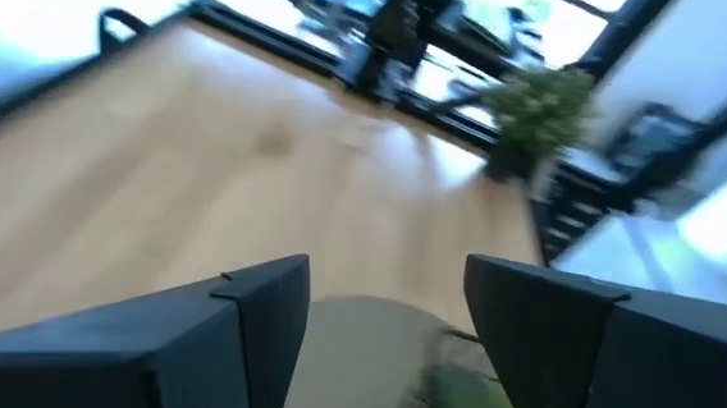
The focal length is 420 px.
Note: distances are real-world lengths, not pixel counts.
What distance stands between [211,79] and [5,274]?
44.3 centimetres

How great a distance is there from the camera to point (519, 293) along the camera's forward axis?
8.5 cm

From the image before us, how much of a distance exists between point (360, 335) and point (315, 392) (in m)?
0.081

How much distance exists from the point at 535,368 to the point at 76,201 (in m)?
0.486

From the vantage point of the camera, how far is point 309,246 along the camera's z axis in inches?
19.84

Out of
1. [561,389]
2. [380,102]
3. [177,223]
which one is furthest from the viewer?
[380,102]

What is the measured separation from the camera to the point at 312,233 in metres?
0.523

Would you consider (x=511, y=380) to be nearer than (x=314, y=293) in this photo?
Yes

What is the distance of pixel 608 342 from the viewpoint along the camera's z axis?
0.063m

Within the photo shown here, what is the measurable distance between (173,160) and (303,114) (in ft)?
0.854

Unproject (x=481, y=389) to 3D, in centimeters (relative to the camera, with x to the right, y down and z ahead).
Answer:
(8.5, 13.3, 29.8)

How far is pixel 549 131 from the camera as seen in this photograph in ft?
2.219

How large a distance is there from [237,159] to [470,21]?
2.962ft

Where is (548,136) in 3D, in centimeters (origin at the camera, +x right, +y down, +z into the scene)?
(29.9, -11.0, 68.1)

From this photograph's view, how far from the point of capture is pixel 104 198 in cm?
44.2

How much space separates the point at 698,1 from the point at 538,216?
2507mm

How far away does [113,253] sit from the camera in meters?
0.399

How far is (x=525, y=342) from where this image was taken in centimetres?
7.5

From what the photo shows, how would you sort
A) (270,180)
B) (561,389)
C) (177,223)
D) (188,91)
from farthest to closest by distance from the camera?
(188,91) > (270,180) > (177,223) > (561,389)

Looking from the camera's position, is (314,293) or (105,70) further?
(105,70)

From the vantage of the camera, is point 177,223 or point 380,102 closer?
point 177,223

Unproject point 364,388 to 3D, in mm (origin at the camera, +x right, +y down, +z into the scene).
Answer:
(0, 176, 393)

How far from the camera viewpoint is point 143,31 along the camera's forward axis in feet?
2.352
